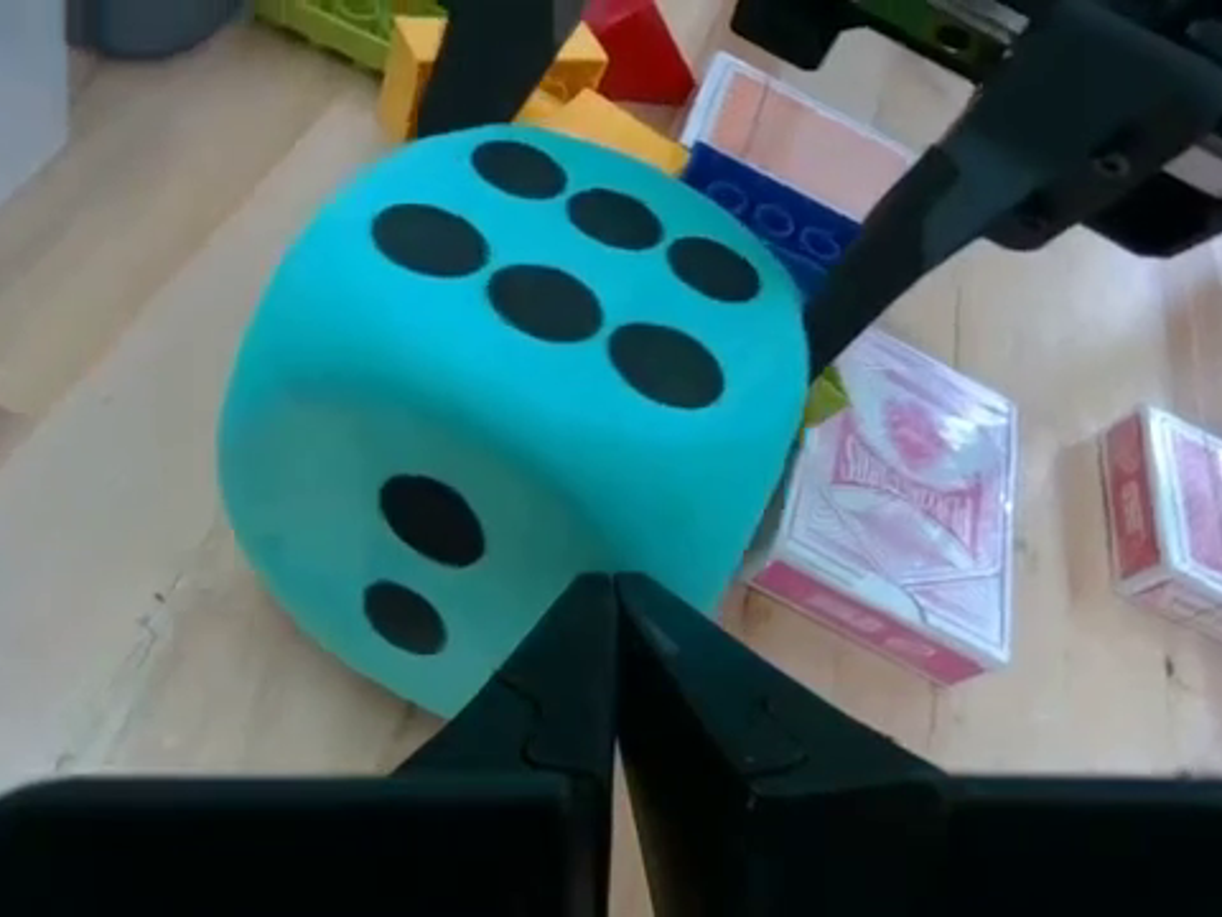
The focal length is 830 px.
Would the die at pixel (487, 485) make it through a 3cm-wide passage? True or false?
False
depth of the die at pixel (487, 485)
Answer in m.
Its depth is about 0.109m.
